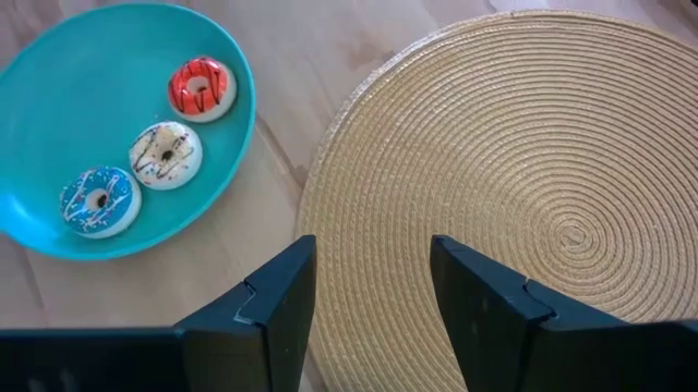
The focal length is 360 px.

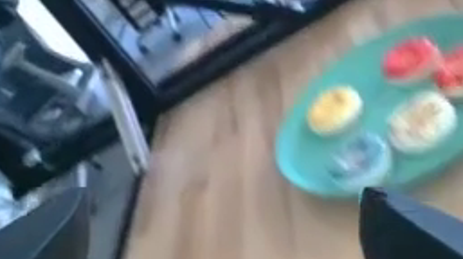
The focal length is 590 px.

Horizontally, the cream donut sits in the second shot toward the right.
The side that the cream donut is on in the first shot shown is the left.
